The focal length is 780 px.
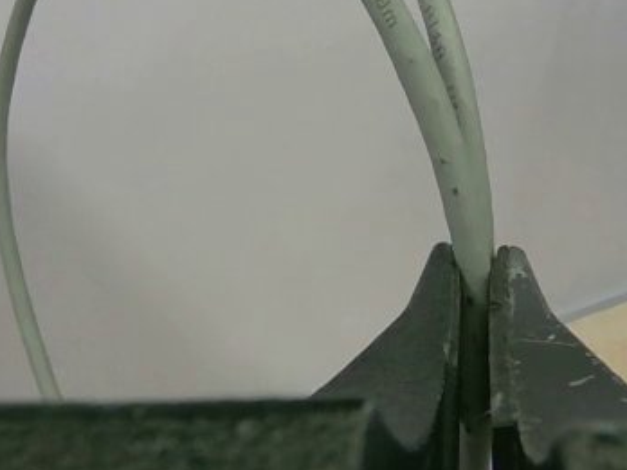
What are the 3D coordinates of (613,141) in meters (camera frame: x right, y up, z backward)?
(0.378, 0.117, -0.931)

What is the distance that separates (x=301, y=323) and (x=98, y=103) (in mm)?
340

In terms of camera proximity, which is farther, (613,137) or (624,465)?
(613,137)

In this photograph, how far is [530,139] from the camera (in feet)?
2.952

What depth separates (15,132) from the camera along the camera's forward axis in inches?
29.70

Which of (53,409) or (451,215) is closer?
(53,409)

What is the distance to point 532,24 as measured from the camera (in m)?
0.825

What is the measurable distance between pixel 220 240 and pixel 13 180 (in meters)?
0.201

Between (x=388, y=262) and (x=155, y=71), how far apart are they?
1.129ft

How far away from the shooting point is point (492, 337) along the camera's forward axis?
0.097 meters

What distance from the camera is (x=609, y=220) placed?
99.4cm

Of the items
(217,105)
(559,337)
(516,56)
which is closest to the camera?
(559,337)

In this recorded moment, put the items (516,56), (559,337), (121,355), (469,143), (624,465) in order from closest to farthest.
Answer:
(624,465) < (559,337) < (469,143) < (516,56) < (121,355)

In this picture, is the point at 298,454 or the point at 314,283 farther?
the point at 314,283

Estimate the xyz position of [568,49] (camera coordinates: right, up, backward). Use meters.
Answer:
(0.293, 0.214, -0.852)

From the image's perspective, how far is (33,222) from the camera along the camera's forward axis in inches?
31.51

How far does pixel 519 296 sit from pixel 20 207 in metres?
0.740

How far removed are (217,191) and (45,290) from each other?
18.7 centimetres

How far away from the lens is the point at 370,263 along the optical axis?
3.032 feet

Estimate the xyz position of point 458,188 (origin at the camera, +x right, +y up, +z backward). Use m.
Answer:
(0.023, 0.007, -0.121)

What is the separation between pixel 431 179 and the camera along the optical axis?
2.921ft

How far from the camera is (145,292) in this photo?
86.8 centimetres

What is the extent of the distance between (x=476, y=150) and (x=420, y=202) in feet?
2.578
